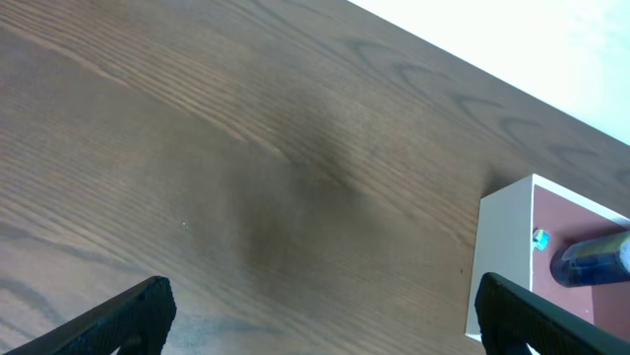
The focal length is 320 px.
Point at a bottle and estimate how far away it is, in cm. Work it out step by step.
Pixel: (594, 262)
Edges: (588, 240), (594, 284)
Span in pixels = sqrt((594 - 588)^2 + (284 - 240)^2) = 44 px
Actual span: about 5.2 cm
Depth = focal length * actual span / span in pixels = 320 * 5.2 / 44 = 37.8 cm
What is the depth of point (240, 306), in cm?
32.7
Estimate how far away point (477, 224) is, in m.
0.443
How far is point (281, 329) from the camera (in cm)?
32.8
